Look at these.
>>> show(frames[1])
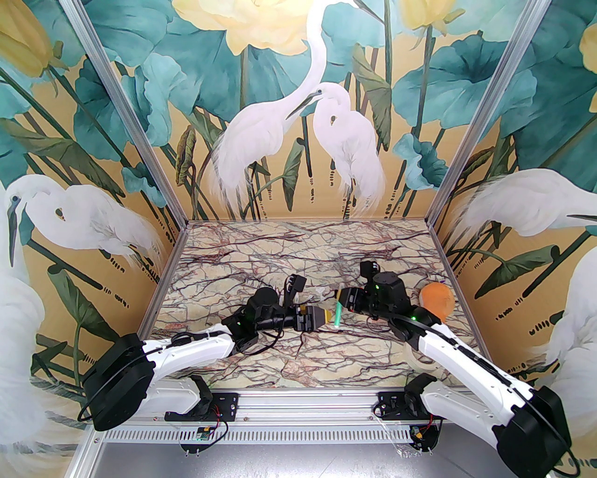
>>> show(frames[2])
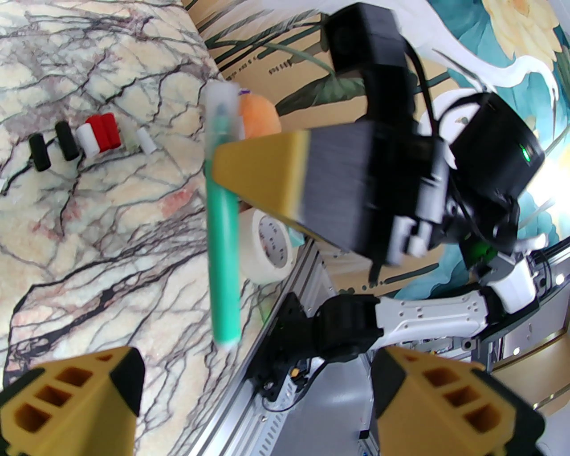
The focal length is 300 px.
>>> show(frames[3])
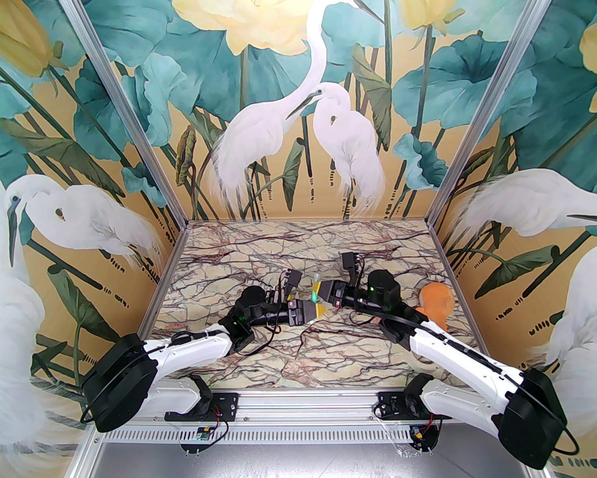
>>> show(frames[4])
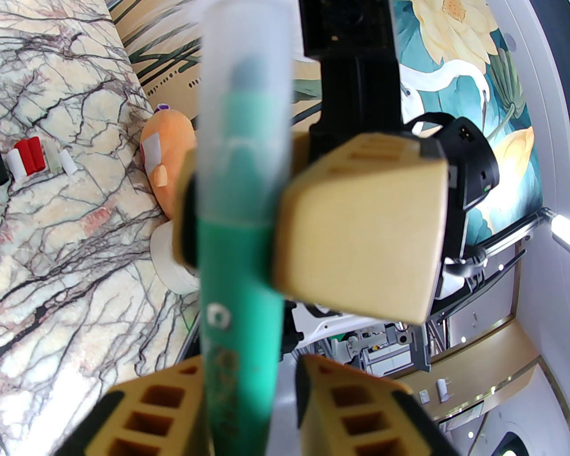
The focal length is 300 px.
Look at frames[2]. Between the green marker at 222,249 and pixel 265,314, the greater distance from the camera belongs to pixel 265,314.
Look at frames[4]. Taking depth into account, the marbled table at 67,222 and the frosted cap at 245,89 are 31.8 centimeters apart.
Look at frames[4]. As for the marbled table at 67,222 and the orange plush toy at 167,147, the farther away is the orange plush toy.
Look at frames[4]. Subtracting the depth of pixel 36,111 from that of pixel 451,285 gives 9.1 centimeters.
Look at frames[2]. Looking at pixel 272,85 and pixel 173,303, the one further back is pixel 272,85.
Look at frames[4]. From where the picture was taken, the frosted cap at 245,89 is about 3.9 centimeters away.
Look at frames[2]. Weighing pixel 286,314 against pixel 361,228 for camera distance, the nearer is pixel 361,228.
